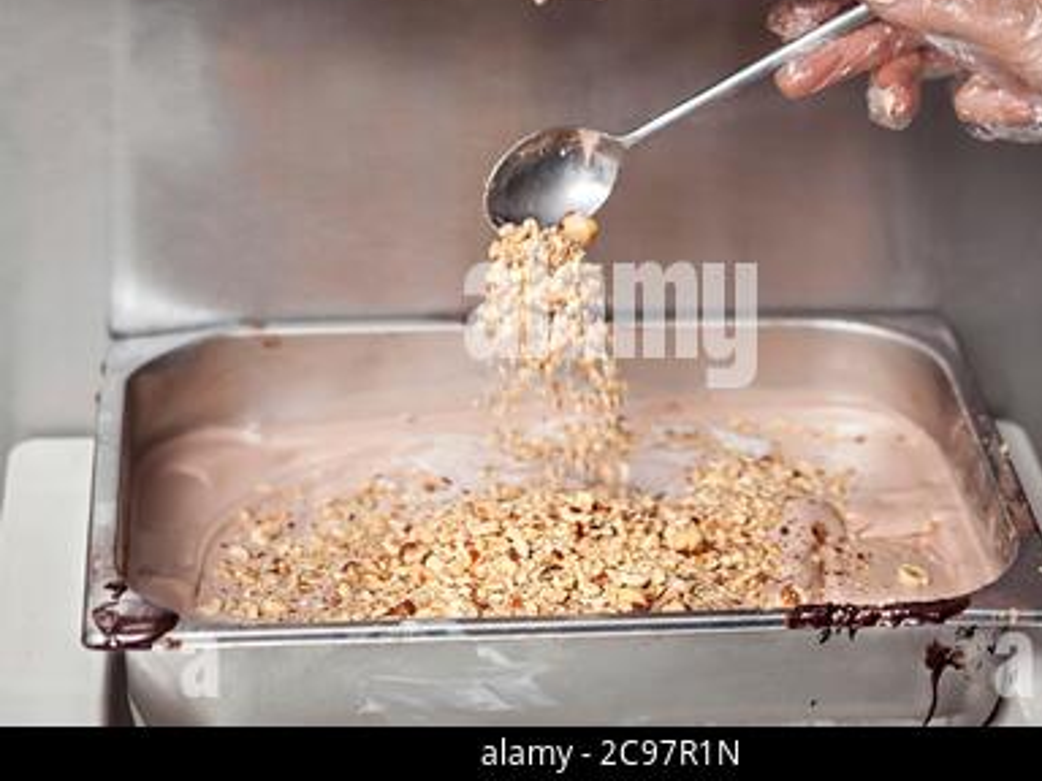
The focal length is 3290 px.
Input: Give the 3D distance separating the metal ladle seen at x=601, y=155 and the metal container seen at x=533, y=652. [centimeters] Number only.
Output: 20.7
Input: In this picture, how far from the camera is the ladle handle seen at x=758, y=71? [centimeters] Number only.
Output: 119.5
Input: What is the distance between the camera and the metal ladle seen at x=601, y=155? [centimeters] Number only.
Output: 124.1
